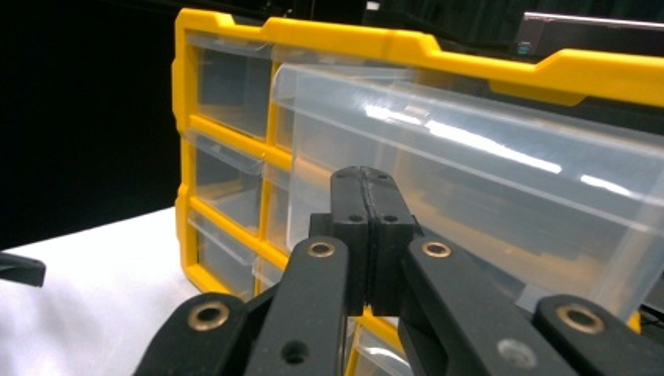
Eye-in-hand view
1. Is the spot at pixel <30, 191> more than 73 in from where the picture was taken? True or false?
False
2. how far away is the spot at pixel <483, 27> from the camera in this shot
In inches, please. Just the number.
76.2
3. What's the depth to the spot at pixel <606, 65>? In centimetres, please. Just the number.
13.6
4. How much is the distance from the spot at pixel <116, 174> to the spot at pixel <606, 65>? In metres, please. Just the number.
1.321
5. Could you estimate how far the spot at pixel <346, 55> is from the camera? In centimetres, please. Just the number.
21.9
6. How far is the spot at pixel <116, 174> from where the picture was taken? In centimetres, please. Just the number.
115.4
